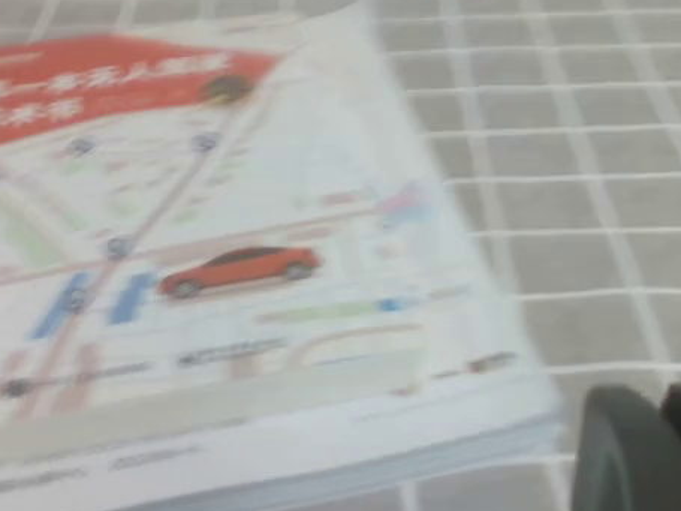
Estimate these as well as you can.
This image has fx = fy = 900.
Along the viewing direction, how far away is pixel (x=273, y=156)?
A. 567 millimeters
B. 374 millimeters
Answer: B.
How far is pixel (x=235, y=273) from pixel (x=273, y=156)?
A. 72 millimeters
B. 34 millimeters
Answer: A.
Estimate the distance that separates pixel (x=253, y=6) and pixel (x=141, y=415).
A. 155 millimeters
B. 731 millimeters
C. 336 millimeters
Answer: C.
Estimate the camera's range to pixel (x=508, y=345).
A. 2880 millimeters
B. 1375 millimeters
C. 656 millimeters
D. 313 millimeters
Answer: D.
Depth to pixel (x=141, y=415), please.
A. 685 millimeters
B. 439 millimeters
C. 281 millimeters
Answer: C.
